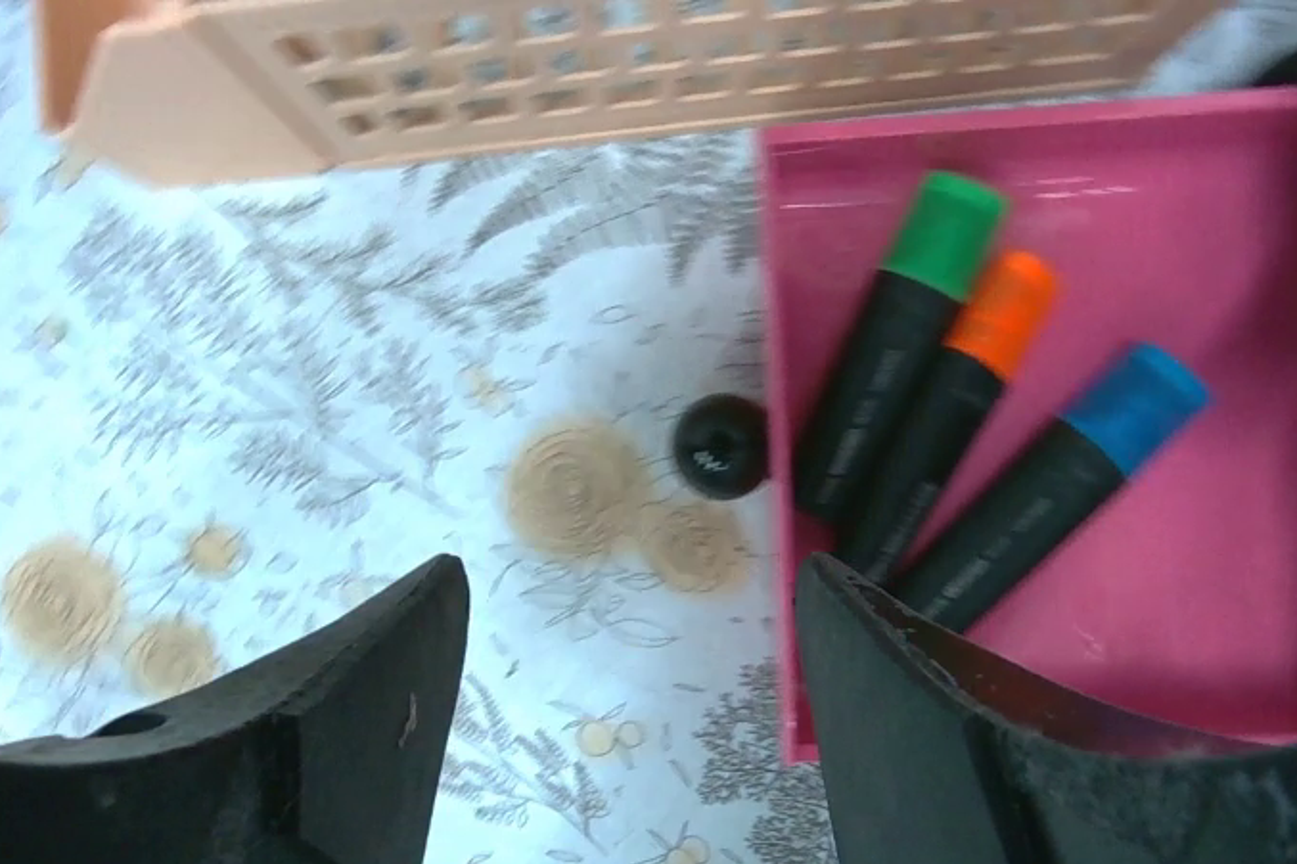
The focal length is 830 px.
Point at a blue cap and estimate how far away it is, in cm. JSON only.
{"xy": [1142, 401], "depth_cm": 22.9}
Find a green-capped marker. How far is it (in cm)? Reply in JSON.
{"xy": [939, 250], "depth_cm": 23.5}
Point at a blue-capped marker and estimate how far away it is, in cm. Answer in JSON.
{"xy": [1091, 449], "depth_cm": 22.9}
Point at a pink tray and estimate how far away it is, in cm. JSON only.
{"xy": [1204, 612], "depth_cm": 24.3}
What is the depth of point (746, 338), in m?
0.261
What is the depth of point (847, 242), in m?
0.255
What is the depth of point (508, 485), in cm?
26.3
